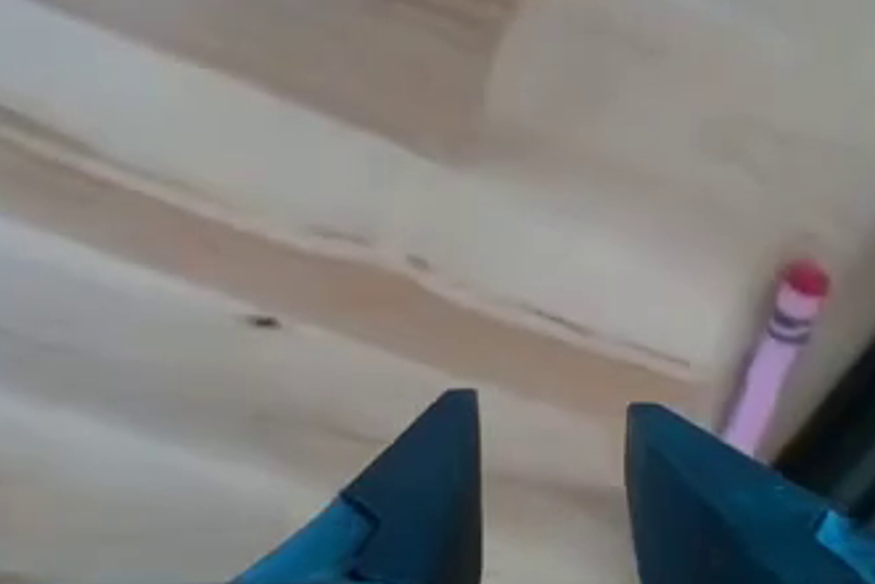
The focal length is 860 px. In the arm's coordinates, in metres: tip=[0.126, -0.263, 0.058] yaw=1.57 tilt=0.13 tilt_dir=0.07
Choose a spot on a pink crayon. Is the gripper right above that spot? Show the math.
Pink crayon: at (804, 284)
Going straight down, the gripper lands at: (548, 215)
Gap right in the image ≈ 0.052 m
Gap up in the image ≈ -0.014 m
Image right, in the arm's axes = (cos(yaw), sin(yaw)) = (cos(1.57), sin(1.57)) = (0.001, 1.000)
Image up, in the arm's axes = (-sin(yaw), cos(yaw)) = (-1.000, 0.001)
Move = gap right × image right + gap up × image up = 0.052 × (0.001, 1.000) + (-0.014) × (-1.000, 0.001) = (0.014, 0.052) m
New position = tip + move = (0.126, -0.263) + (0.014, 0.052) = (0.140, -0.211) m
Distance to move = √(0.014² + 0.052²) = 0.054 m
Lined up (within 0.02 m)? 0.054 ≥ 0.02, so no
